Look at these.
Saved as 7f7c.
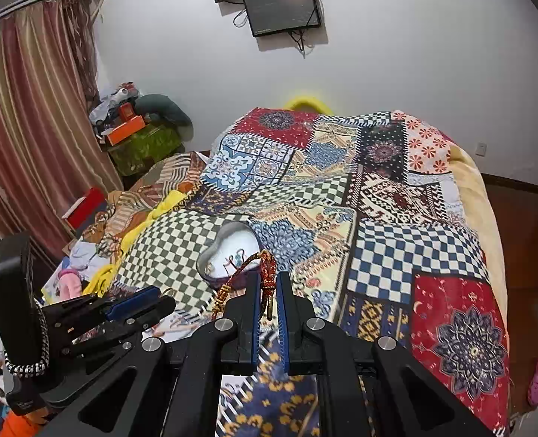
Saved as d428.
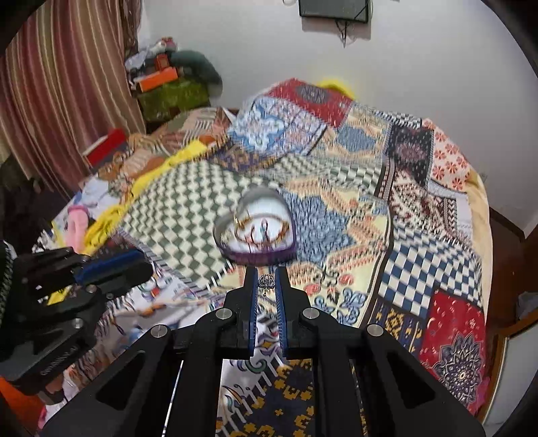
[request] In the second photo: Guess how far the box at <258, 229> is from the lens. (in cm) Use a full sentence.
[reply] Seen from the camera, the box at <258, 229> lies at a depth of 24.7cm.
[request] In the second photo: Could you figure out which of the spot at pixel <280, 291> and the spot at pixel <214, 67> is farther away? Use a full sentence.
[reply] Between the spot at pixel <280, 291> and the spot at pixel <214, 67>, the one lying at greater depth is the spot at pixel <214, 67>.
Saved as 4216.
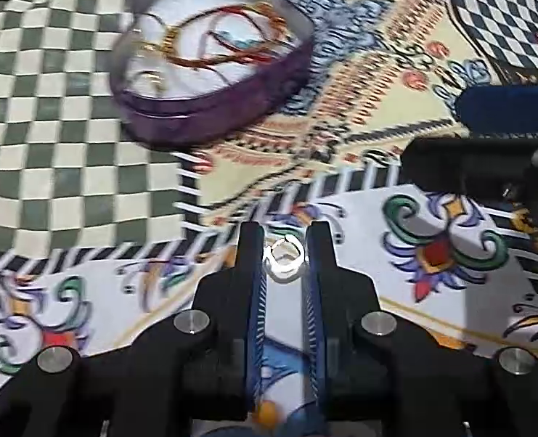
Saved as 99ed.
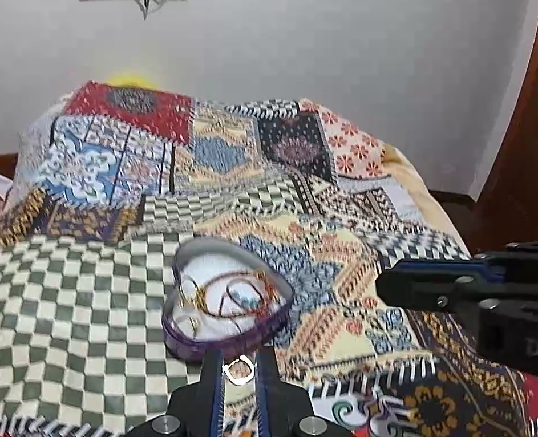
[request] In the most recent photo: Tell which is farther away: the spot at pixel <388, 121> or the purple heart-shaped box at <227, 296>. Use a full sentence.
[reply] Seen from the camera, of the spot at pixel <388, 121> and the purple heart-shaped box at <227, 296> the further one is the spot at pixel <388, 121>.
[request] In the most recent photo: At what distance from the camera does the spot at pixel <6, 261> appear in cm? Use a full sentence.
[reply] The spot at pixel <6, 261> sits 24.5cm from the camera.
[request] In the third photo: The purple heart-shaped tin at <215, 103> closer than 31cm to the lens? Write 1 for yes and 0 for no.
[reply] 1
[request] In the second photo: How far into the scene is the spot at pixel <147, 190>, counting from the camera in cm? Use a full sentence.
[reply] The camera is separated from the spot at pixel <147, 190> by 34.4cm.
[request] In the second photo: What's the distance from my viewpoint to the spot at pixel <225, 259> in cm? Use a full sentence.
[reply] From the lens, the spot at pixel <225, 259> is about 25.6cm away.
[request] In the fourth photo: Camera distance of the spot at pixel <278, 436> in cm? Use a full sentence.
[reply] Seen from the camera, the spot at pixel <278, 436> lies at a depth of 7.3cm.
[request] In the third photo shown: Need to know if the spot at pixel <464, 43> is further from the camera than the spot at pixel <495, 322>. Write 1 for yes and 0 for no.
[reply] 1
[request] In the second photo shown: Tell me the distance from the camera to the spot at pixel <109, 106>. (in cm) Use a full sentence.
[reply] From where the picture was taken, the spot at pixel <109, 106> is about 114.3cm away.
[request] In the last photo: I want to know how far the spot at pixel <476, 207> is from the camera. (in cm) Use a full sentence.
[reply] The camera sees the spot at pixel <476, 207> at a depth of 199.1cm.
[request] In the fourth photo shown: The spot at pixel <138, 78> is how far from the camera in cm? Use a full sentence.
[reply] The spot at pixel <138, 78> lies at roughly 124.0cm from the camera.
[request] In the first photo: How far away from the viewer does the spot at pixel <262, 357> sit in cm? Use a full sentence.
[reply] The camera's distance to the spot at pixel <262, 357> comes out to 19.3cm.
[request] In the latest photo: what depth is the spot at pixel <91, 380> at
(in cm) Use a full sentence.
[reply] The spot at pixel <91, 380> appears at a camera distance of 19.6cm.
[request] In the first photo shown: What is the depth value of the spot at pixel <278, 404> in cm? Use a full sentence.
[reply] The distance between the lens and the spot at pixel <278, 404> is 14.8cm.
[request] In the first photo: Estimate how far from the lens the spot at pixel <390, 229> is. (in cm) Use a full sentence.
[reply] The range from the camera to the spot at pixel <390, 229> is 30.7cm.
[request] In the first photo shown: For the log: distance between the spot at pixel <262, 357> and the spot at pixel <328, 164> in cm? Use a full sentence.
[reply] The spot at pixel <328, 164> lies at a distance from the spot at pixel <262, 357> of about 50.2cm.
